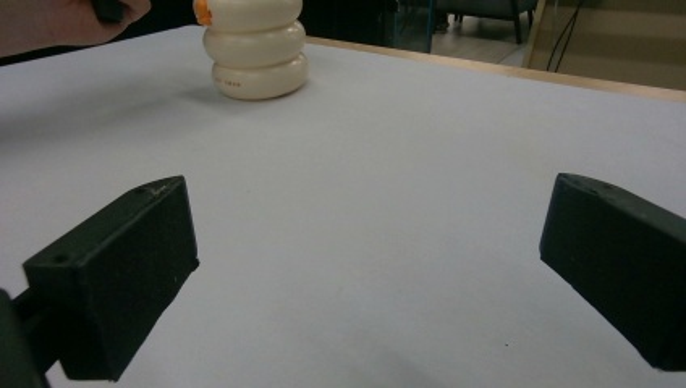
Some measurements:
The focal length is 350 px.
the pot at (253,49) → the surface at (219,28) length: 1.3 inches.
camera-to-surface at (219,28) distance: 12.4 inches.
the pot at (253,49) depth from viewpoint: 12.8 inches.
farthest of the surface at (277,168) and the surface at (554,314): The surface at (277,168).
